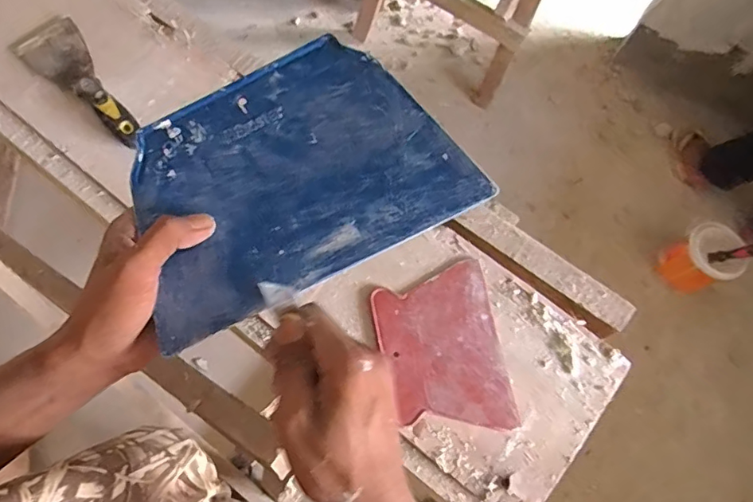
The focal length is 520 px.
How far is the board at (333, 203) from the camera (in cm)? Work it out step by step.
Edge pixels: (158, 350), (495, 187)
Real span across the line of sight: about 23.5 cm
Span in pixels = sqrt((495 - 158)^2 + (350 - 187)^2) = 374 px
Distance from the camera = focal length * real span / span in pixels = 520 * 23.5 / 374 = 32.7 cm
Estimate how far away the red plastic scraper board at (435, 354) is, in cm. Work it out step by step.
Edge pixels: (456, 259), (499, 431)
Real span across the line of sight: about 17.6 cm
Span in pixels = sqrt((499 - 456)^2 + (431 - 259)^2) = 177 px
Distance from the camera = focal length * real span / span in pixels = 520 * 17.6 / 177 = 51.7 cm
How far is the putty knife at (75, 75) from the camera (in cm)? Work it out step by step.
Edge pixels: (23, 36), (135, 148)
Real span across the line of sight: about 17.8 cm
Span in pixels = sqrt((135 - 23)^2 + (148 - 36)^2) = 158 px
Distance from the camera = focal length * real span / span in pixels = 520 * 17.8 / 158 = 58.6 cm
